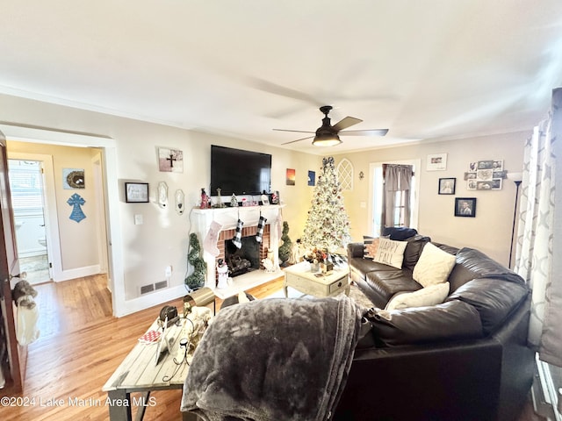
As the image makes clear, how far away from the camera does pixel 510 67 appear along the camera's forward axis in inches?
63.9

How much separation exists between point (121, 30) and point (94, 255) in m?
4.21

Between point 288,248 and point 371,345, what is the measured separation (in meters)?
3.45

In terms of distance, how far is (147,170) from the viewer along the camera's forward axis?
2.89 meters

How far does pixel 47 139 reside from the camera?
87.0 inches

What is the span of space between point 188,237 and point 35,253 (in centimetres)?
460

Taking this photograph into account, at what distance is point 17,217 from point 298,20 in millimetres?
6737

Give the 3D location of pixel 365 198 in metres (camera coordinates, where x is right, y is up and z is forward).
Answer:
(1.79, 0.25, 4.82)

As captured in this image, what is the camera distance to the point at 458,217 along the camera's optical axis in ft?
12.1

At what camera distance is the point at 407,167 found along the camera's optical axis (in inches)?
164

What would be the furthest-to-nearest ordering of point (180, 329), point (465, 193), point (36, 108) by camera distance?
point (465, 193)
point (36, 108)
point (180, 329)

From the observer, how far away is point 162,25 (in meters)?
1.21

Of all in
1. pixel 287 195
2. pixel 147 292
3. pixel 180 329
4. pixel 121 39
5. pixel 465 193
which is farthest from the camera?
pixel 287 195

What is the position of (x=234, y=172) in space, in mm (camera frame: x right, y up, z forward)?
(-739, 612, 3658)

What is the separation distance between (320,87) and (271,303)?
1738 millimetres

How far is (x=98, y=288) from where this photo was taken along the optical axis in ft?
11.6

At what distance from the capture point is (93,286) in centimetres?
361

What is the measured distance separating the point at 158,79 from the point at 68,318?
2925mm

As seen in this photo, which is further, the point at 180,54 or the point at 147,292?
the point at 147,292

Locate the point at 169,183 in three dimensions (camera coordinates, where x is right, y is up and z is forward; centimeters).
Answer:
(-151, 36, 308)

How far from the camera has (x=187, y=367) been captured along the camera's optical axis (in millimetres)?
1307

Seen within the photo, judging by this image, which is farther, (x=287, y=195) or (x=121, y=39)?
(x=287, y=195)
